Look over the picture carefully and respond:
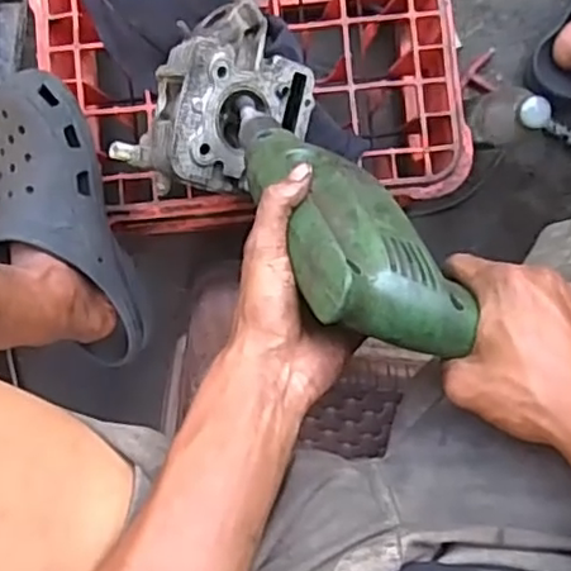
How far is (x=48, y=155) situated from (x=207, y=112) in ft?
0.52

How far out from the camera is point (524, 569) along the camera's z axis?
0.39 m

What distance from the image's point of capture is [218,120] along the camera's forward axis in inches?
22.91

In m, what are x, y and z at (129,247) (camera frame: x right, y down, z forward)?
(-0.190, -0.049, 0.899)

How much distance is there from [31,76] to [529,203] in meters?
0.63

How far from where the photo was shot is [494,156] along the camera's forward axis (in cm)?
94.0

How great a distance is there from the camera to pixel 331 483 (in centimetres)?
42.6

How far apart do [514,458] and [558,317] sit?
0.283 feet

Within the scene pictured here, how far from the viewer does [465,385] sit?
1.302 ft

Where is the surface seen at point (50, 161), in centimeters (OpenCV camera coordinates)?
(-20.4, -10.8, 62.7)

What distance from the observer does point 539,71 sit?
36.13 inches

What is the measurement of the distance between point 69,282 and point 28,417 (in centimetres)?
26.9

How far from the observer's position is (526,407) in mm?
377

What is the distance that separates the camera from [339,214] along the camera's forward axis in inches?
16.56

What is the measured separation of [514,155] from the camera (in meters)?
0.95

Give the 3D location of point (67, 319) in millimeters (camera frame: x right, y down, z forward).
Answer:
(-180, 26, 614)
